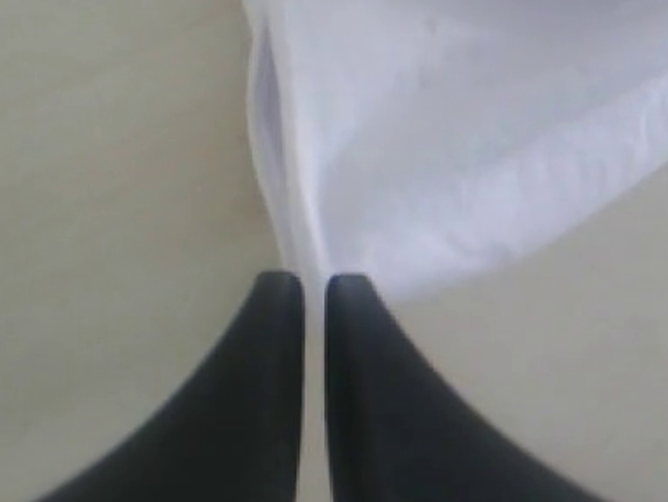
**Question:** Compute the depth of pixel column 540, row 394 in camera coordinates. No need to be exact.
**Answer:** Relative to the camera, pixel column 540, row 394 sits at a depth of 22 centimeters.

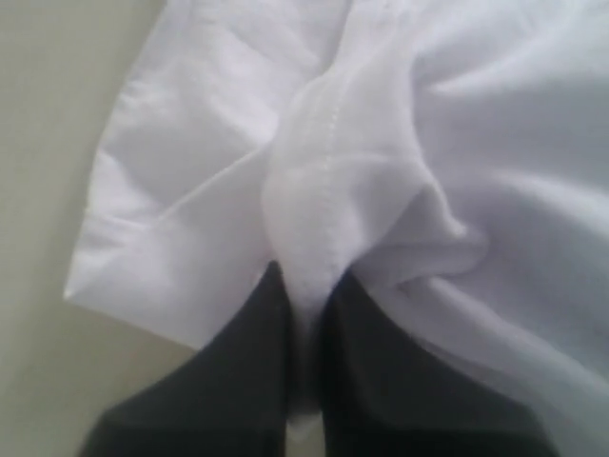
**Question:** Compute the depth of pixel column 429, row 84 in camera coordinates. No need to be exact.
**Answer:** Relative to the camera, pixel column 429, row 84 sits at a depth of 15 centimeters.

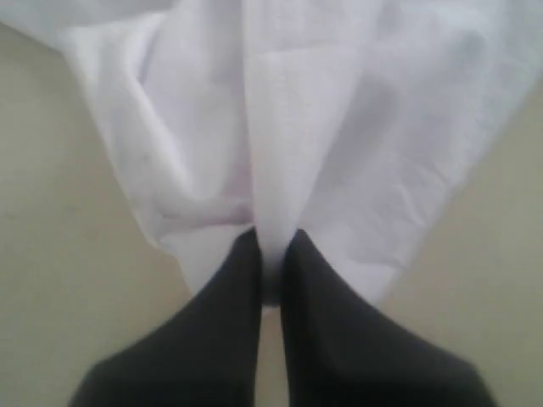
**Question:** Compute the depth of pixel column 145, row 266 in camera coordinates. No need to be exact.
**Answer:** Relative to the camera, pixel column 145, row 266 sits at a depth of 20 centimeters.

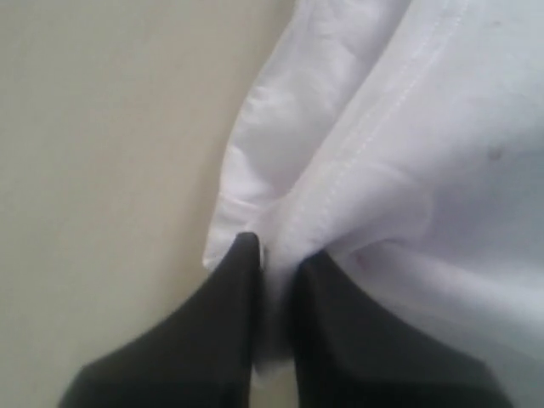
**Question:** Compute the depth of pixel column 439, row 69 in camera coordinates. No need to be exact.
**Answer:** Relative to the camera, pixel column 439, row 69 sits at a depth of 15 centimeters.

